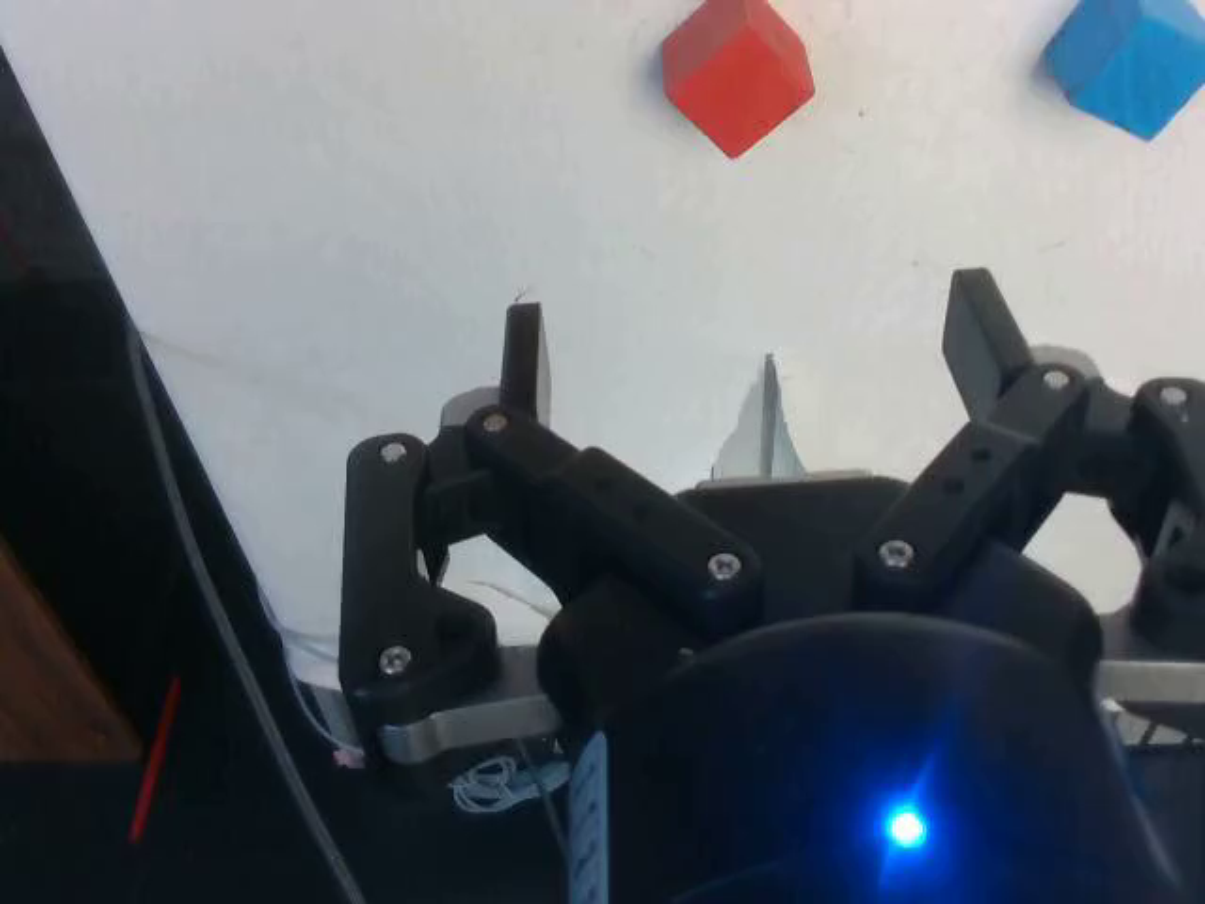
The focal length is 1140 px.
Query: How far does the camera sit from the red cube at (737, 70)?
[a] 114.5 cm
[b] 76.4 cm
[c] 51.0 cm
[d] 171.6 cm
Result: [c]
